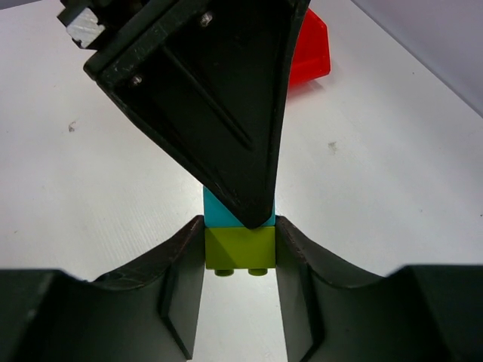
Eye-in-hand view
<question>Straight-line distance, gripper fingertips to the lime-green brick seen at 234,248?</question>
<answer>0.020 m</answer>
